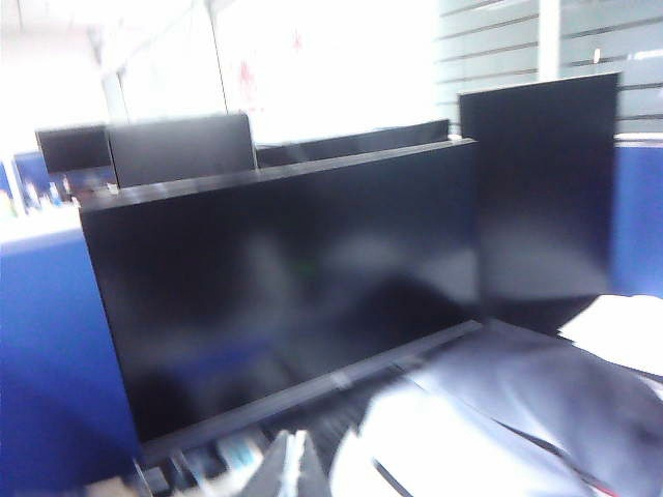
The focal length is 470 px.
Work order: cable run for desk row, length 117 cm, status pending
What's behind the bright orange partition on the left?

The partition is blue, not orange.

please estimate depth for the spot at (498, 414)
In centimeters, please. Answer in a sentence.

It's 68.2 cm away.

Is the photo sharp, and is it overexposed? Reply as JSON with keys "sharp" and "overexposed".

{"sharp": false, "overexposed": true}

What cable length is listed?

117 cm

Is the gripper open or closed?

It looks closed.

